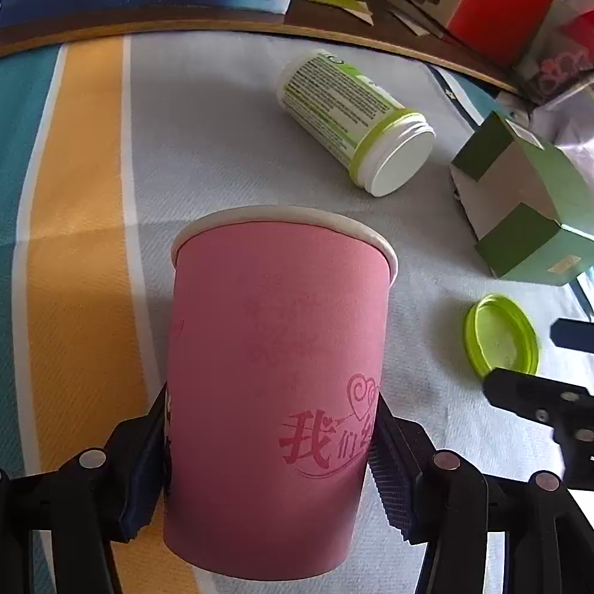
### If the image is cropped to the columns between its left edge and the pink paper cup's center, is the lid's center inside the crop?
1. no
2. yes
1

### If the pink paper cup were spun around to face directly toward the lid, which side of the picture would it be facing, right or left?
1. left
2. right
2

